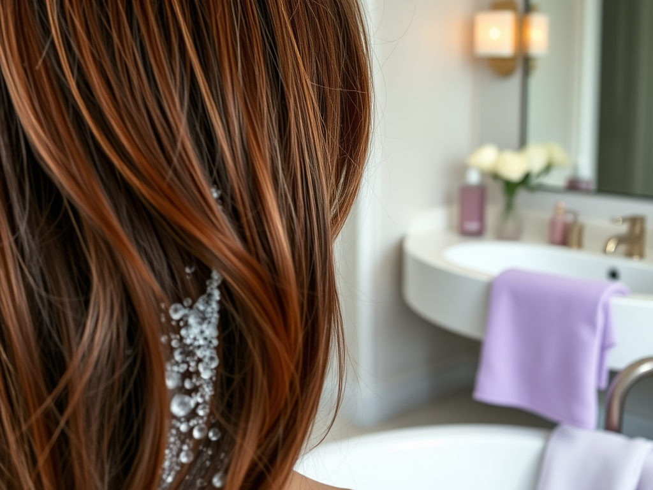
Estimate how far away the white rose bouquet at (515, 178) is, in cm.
202.0
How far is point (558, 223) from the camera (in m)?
1.947
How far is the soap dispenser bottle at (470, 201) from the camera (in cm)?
207.4
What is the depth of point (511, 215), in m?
2.033
